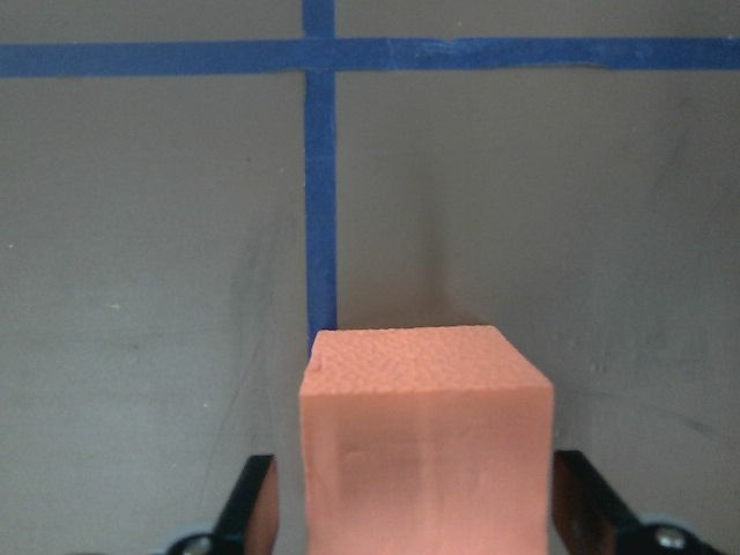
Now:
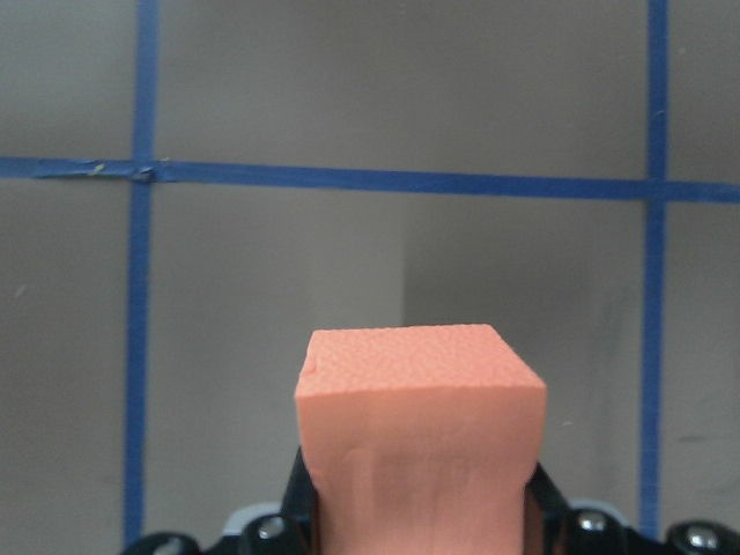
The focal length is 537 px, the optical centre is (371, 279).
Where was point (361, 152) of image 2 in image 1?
out of view
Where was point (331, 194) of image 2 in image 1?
out of view
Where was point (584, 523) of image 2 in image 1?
on the gripper
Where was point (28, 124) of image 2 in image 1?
out of view
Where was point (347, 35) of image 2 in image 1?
out of view
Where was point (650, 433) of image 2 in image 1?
hidden
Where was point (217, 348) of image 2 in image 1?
out of view
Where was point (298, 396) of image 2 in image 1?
moved
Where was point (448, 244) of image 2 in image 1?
[18, 156]
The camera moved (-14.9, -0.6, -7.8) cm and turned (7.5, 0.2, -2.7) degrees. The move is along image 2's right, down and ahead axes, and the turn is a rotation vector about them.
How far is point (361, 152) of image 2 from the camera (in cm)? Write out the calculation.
In image 1: out of view, so can't triangulate
Depth ≈ 25.3 cm
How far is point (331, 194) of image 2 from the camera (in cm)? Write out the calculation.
In image 1: out of view, so can't triangulate
Depth ≈ 25.3 cm
